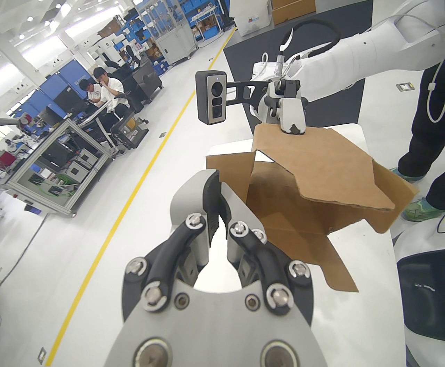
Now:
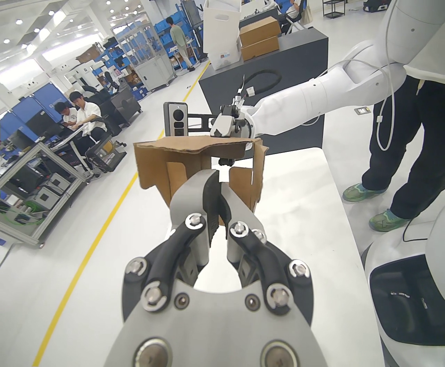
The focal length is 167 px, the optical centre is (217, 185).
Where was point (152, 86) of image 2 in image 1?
[173, 60]
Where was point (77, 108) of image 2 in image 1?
[101, 85]
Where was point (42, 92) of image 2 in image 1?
[67, 69]
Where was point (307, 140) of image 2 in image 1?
[343, 116]
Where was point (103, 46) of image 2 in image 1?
[124, 18]
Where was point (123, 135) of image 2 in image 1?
[145, 112]
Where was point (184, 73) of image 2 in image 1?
[206, 44]
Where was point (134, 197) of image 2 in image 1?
[156, 174]
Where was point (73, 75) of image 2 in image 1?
[96, 50]
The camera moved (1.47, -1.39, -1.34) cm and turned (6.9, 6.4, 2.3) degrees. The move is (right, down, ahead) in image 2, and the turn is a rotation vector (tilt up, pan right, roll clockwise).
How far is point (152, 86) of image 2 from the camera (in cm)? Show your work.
In image 1: (173, 60)
Lens distortion: too large to triangulate
Depth ≈ 548.1 cm
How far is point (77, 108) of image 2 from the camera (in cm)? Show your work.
In image 1: (101, 85)
Lens distortion: too large to triangulate
Depth ≈ 303.2 cm
